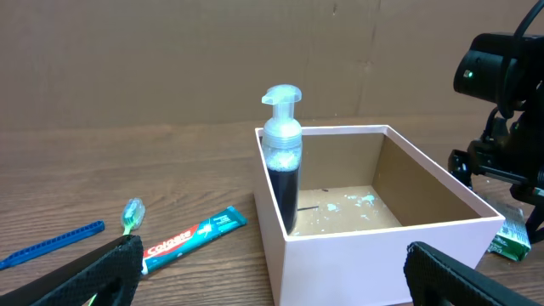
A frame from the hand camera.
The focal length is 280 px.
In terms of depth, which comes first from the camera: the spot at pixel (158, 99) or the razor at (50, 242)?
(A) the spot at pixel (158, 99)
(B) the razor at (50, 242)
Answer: (B) the razor at (50, 242)
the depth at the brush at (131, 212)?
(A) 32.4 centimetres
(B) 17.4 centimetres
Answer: (A) 32.4 centimetres
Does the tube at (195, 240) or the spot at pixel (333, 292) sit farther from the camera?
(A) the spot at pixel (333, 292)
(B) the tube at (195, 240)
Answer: (B) the tube at (195, 240)
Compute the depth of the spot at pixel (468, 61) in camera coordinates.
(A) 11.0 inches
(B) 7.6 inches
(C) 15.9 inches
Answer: (A) 11.0 inches
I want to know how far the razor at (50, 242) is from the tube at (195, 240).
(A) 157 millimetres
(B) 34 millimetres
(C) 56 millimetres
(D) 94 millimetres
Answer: (A) 157 millimetres
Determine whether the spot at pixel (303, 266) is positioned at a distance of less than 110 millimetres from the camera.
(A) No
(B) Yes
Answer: (A) No
